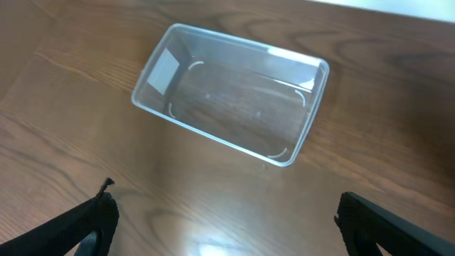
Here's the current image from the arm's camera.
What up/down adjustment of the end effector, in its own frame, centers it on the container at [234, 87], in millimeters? 58 millimeters down
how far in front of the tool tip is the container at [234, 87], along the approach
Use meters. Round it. approximately 0.42 meters
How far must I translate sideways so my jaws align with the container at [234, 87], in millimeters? 18 millimeters to the right
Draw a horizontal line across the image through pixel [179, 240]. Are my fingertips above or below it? above
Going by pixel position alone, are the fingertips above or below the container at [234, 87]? below
